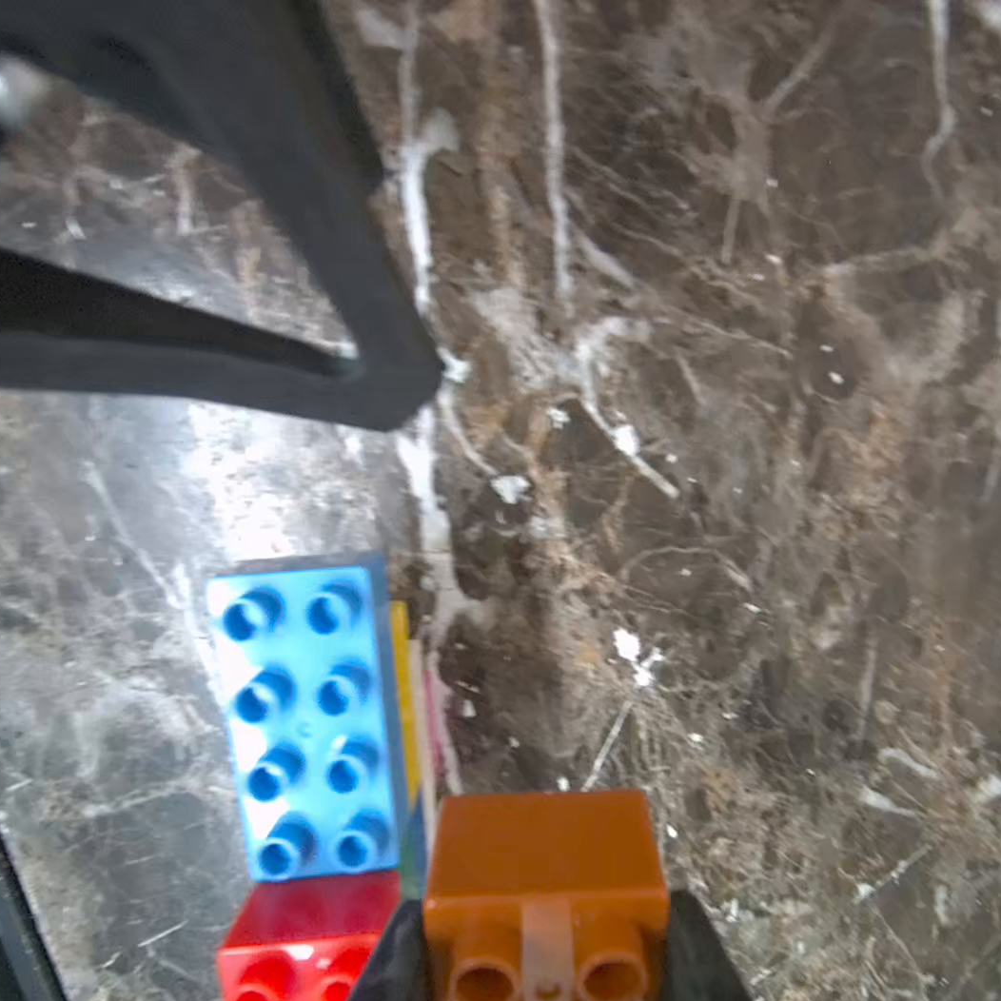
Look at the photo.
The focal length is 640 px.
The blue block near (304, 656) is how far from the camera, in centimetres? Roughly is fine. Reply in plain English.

From the viewpoint of this photo, the blue block near (304, 656) is 13 cm away.

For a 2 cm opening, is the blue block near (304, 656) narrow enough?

no

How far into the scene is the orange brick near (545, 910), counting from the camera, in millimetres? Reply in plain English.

Along the camera's viewing axis, the orange brick near (545, 910) is 82 mm out.

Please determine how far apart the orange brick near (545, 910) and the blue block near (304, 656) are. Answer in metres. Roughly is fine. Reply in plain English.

The orange brick near (545, 910) and the blue block near (304, 656) are 0.07 m apart.

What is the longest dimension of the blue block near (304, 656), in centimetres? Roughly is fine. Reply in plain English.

The physical length of the blue block near (304, 656) comes to roughly 6 cm.

